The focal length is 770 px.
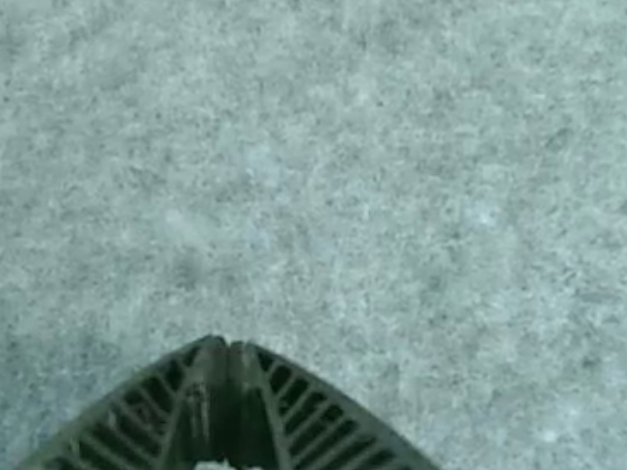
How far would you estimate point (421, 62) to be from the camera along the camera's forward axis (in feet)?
0.65

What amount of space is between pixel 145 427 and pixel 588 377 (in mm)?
105

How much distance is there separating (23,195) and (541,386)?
12.7 cm

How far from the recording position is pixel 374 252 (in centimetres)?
18.1

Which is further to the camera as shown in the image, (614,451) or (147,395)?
(614,451)

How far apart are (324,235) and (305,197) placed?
11 mm

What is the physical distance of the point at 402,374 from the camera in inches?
6.77

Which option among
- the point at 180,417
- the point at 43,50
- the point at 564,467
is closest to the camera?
the point at 180,417

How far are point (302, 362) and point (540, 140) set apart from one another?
0.08 metres

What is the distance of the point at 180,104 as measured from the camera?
7.63 inches

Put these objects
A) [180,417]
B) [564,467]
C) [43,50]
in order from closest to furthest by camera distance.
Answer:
[180,417] → [564,467] → [43,50]

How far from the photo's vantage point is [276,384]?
0.12 metres

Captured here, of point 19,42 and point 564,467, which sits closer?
point 564,467

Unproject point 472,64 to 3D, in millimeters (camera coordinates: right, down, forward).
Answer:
(41, -44, 199)

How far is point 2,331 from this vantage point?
17.3cm

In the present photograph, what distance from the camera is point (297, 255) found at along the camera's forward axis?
18.1 centimetres

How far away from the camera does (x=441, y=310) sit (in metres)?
0.18

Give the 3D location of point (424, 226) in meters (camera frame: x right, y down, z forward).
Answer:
(0.026, -0.002, 0.183)

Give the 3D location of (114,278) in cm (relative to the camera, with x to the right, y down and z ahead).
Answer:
(-4.6, 1.0, 17.8)

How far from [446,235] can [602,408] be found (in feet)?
0.16

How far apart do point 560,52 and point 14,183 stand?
14.1 cm

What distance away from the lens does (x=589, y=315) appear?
0.18m

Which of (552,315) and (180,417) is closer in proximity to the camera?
(180,417)
